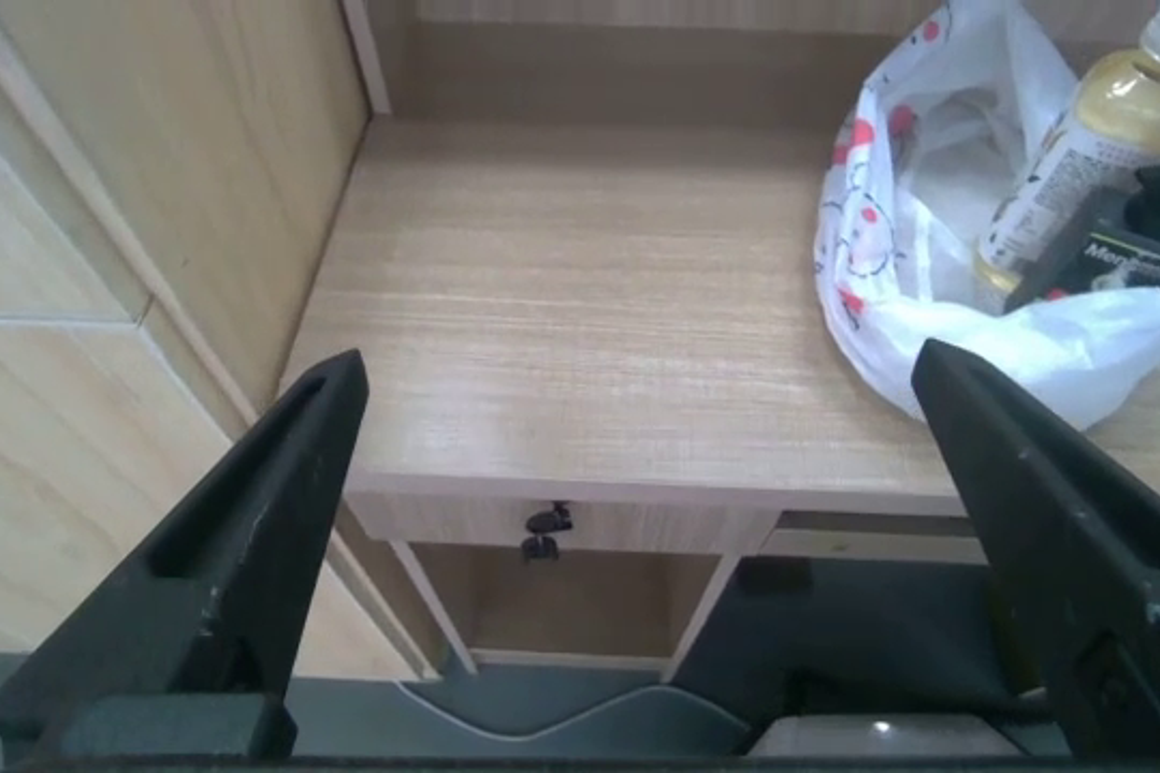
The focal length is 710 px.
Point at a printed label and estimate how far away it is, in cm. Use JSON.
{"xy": [1083, 162], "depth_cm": 40.5}
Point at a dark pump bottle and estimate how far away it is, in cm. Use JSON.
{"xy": [1133, 243], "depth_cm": 38.7}
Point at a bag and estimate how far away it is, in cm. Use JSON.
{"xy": [965, 97], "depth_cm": 56.5}
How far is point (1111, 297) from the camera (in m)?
0.369
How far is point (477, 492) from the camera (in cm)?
42.2
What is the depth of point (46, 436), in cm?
41.6
